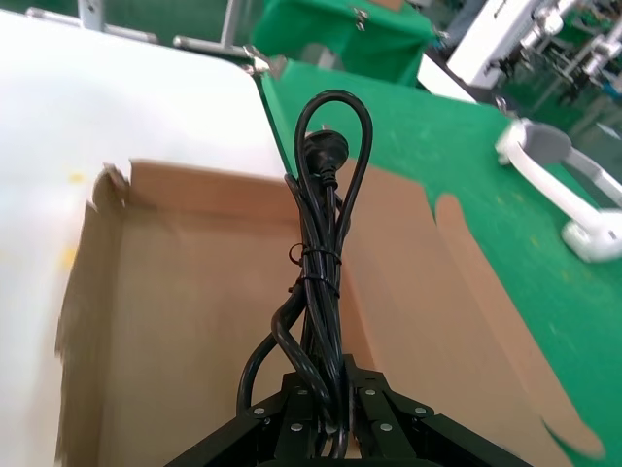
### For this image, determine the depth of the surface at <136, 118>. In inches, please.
17 inches

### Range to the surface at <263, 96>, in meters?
0.55 meters

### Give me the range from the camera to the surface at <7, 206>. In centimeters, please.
30 centimeters

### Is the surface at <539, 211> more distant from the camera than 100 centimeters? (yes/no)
no

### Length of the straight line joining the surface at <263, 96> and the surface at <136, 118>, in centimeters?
20 centimeters

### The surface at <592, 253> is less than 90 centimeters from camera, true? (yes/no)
yes

